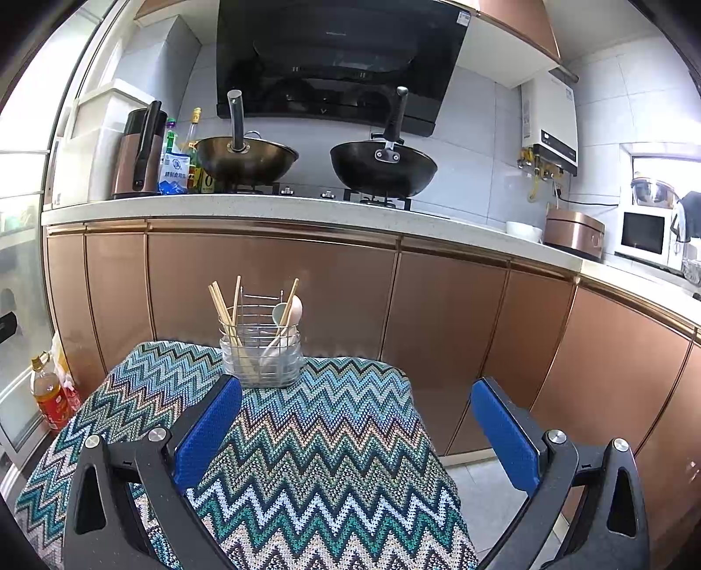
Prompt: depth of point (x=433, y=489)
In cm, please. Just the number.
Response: 28.1

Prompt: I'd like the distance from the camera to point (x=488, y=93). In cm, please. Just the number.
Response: 92.5

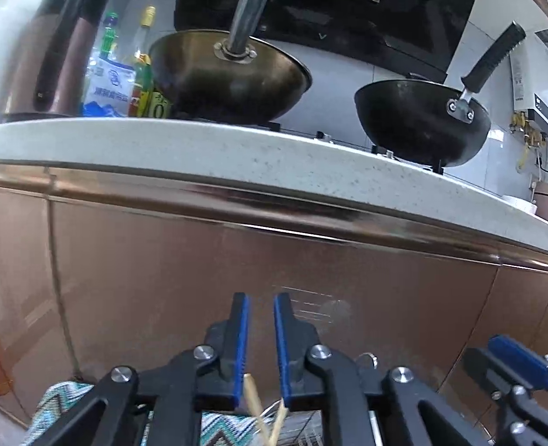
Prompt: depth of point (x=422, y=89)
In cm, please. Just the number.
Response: 36.9

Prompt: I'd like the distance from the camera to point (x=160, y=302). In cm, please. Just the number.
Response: 24.6

